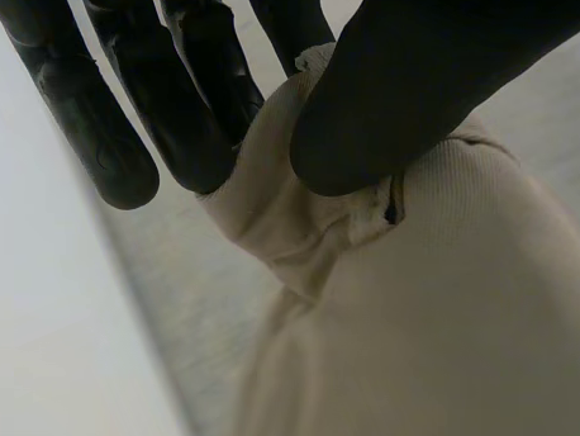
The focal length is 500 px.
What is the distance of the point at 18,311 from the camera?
443 mm

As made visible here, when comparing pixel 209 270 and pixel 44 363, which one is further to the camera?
pixel 209 270

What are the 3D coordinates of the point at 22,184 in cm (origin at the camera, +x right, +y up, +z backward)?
(-29.6, 3.7, -52.8)

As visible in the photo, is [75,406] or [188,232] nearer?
[75,406]

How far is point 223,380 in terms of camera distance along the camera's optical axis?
23.70 inches

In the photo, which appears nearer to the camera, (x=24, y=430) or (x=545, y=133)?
(x=24, y=430)

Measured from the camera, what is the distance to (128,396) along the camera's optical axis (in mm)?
529

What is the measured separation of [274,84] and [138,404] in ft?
1.357

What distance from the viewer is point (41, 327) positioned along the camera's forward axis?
1.509ft

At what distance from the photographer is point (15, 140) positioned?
1.802 feet

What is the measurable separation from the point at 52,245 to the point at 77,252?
0.134 ft

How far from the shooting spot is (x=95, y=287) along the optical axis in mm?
570

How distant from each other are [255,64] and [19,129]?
0.991ft

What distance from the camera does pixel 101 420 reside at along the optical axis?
1.542ft

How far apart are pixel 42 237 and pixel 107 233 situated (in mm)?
118

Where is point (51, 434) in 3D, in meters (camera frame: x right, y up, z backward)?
(-0.200, -0.181, -0.409)

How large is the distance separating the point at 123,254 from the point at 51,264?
4.86 inches

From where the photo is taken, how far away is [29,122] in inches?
23.49

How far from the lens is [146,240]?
0.632 m

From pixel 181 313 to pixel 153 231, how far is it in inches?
4.36

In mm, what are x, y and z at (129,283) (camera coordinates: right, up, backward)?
(-206, -83, -629)
